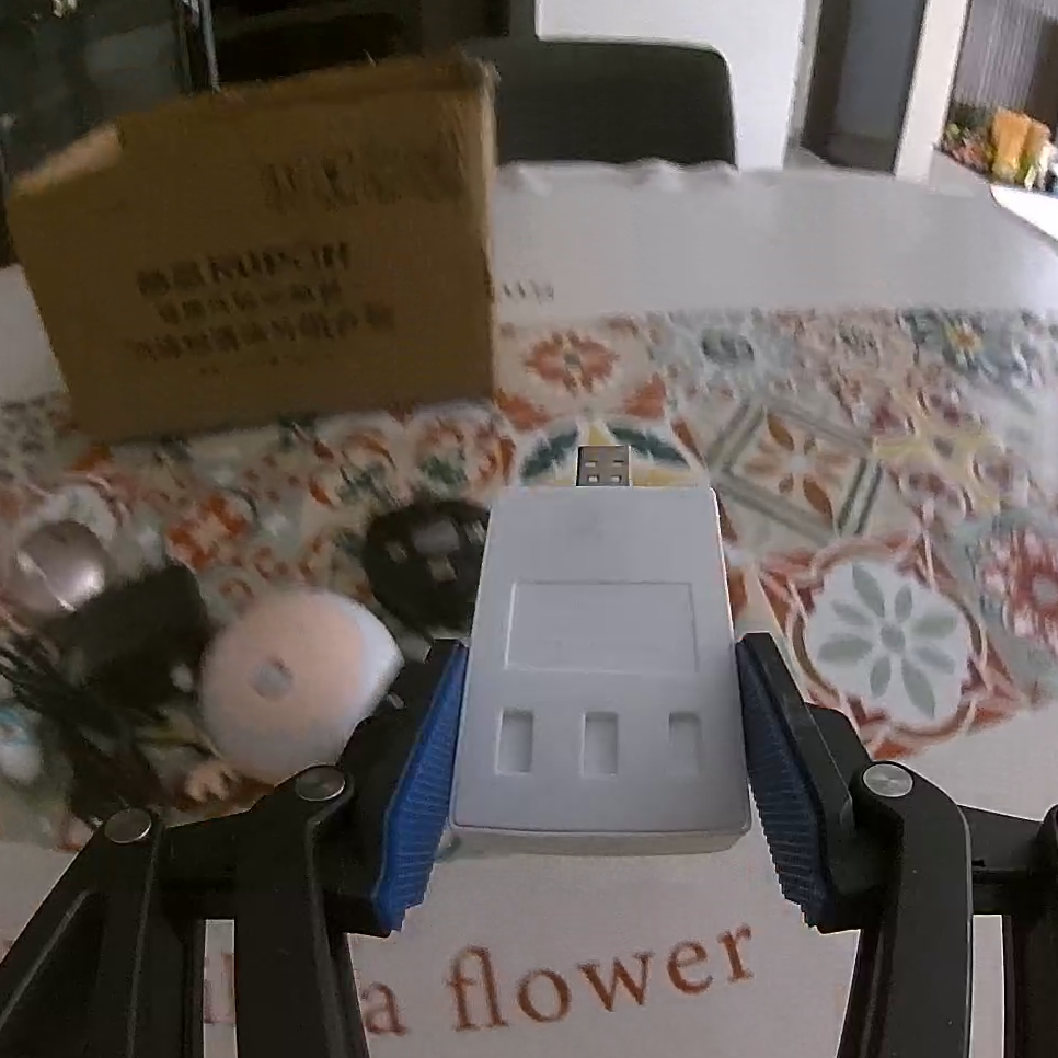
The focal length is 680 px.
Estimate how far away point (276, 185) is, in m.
0.227
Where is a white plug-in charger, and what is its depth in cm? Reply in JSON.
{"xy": [604, 702], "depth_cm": 10.6}
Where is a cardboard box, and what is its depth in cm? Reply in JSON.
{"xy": [257, 252], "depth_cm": 24.2}
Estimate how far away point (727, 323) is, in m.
0.400
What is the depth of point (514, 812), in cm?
9.3
